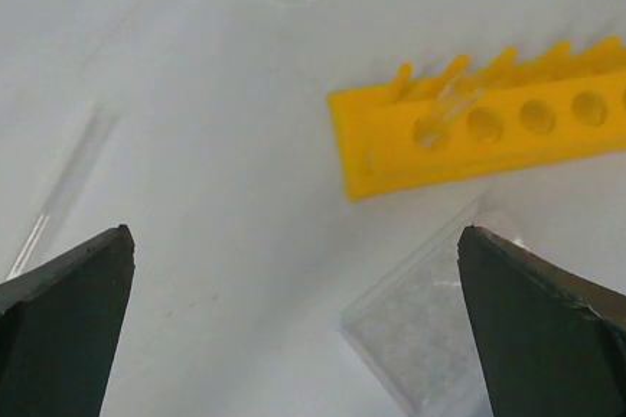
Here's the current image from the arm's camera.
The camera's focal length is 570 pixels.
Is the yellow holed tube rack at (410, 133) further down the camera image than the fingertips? no
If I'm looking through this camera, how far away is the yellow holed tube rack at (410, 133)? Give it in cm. 31.7
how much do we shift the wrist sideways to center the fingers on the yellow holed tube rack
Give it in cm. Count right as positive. 6.4
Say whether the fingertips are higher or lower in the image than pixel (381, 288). higher
